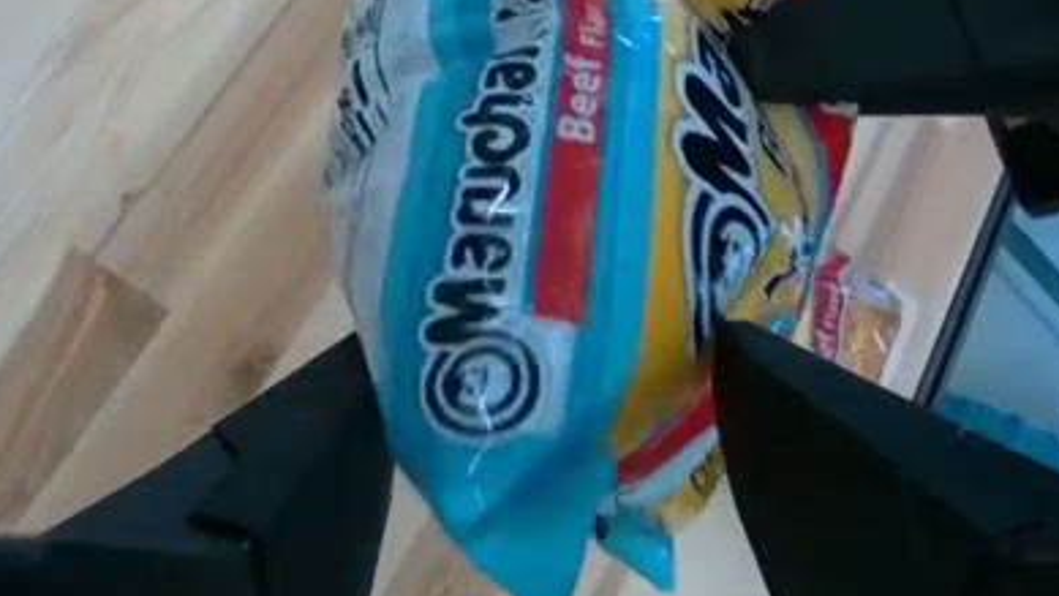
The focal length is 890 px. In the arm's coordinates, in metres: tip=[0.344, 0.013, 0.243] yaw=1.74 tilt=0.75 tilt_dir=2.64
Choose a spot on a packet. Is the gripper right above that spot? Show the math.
Packet: at (578, 200)
Where the gripper would land: (554, 363)
Error right in the image ≈ -0.007 m (as if seen from straight overhead; perspective puts the point's pixel right of the landing spot)
Error up in the image ≈ 0.017 m
Image right, in the arm's axes = (cos(yaw), sin(yaw)) = (cos(1.74), sin(1.74)) = (-0.168, 0.986)
Image up, in the arm's axes = (-sin(yaw), cos(yaw)) = (-0.986, -0.168)
Move = error right × image right + error up × image up = -0.007 × (-0.168, 0.986) + 0.017 × (-0.986, -0.168) = (-0.016, -0.010) m
Target = tip + move = (0.344, 0.013) + (-0.016, -0.010) = (0.328, 0.003) m
Distance to move = √((-0.016)² + (-0.010)²) = 0.019 m
Lined up (within 0.02 m)? 0.019 < 0.02, so yes
